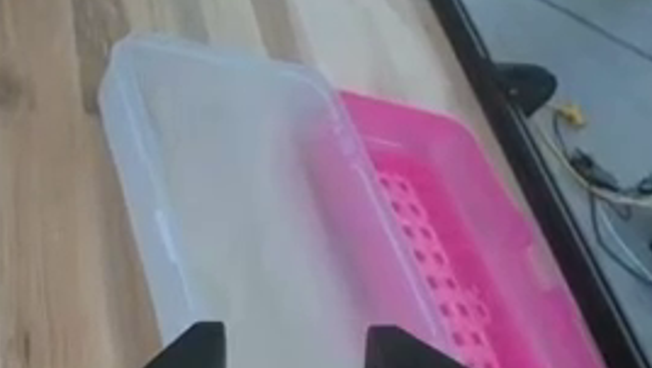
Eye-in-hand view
(1) I'm trying to tell which is farther from the camera, the point at 178,322 or the point at 183,13.
Solution: The point at 183,13
(2) camera to the point at 315,64 distance pls
(Unit: inches)
Solution: 20.5 inches
(3) Distance from camera to the point at 156,176: does it exceed 15 inches? True or false?
Solution: False
(4) Estimate, in the real 3D scene, the distance from the point at 183,13 to the point at 117,28. (Unit: inches)
Solution: 2.3 inches
